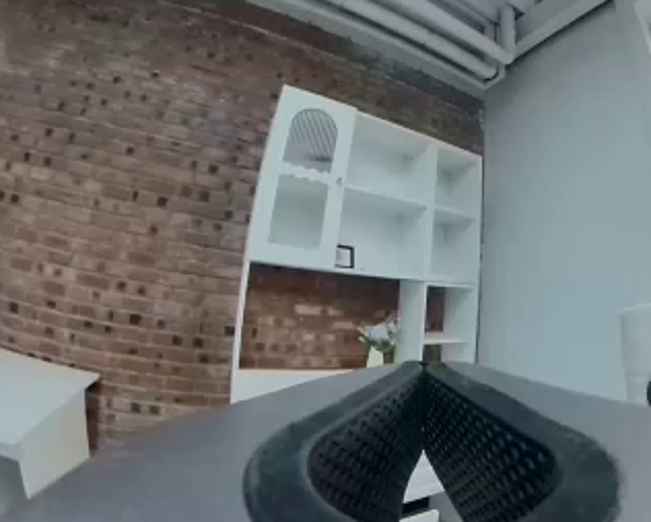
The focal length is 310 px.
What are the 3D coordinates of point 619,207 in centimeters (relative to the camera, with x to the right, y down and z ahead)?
(120.6, -18.5, 90.5)

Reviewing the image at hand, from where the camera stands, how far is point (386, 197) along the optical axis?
1.23 meters

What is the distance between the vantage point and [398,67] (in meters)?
1.59

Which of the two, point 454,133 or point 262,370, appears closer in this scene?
point 262,370

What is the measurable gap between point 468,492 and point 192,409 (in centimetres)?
143.6

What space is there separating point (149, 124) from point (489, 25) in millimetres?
2003

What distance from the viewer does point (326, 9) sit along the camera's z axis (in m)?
1.29

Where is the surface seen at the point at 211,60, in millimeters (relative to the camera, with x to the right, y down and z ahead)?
(-588, -897, 1306)

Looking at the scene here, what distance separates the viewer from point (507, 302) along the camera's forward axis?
4.867 ft

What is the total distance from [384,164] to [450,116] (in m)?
0.69

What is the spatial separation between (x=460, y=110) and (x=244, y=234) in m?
1.52

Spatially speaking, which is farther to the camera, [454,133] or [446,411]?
[454,133]

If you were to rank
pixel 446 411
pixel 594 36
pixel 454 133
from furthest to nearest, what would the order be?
pixel 454 133 → pixel 594 36 → pixel 446 411

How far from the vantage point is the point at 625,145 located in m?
0.86

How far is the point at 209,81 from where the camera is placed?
1.31 meters

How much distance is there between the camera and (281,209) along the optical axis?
111.9 cm

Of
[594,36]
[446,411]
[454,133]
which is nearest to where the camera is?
[446,411]

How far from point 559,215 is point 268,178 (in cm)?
132.3

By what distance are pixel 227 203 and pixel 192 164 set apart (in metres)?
0.22

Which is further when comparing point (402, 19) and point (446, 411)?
point (402, 19)

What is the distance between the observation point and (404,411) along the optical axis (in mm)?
100

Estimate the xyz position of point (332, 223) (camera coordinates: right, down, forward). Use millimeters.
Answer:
(23, -132, 1128)

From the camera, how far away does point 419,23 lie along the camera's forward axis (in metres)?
1.37
